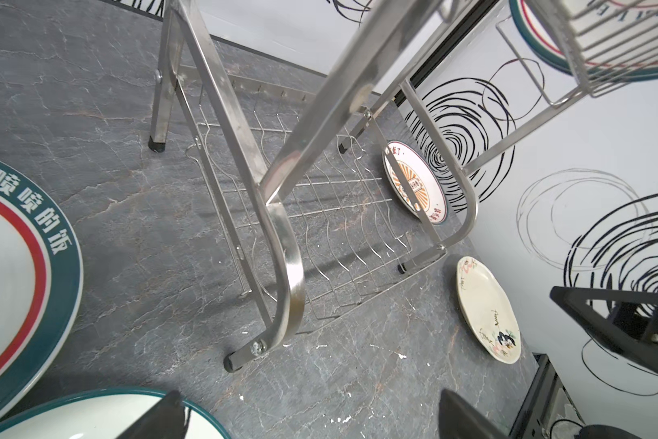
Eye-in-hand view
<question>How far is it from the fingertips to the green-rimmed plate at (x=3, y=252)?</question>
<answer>around 238 mm</answer>
